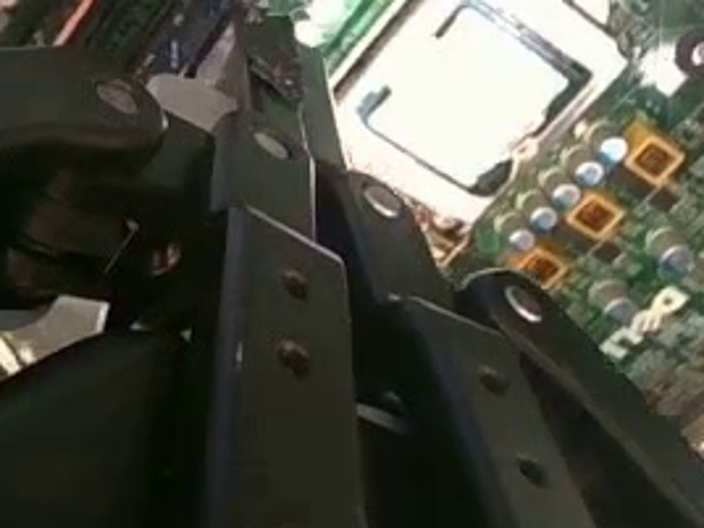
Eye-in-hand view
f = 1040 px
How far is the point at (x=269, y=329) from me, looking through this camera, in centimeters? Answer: 8.5 centimeters
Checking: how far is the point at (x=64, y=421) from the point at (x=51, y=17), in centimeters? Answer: 13.3 centimeters
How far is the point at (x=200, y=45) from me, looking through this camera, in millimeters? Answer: 195 millimeters
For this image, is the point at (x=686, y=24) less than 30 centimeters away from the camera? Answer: yes
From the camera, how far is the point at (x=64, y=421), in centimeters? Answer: 7.5 centimeters
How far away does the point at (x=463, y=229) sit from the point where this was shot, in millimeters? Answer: 248 millimeters
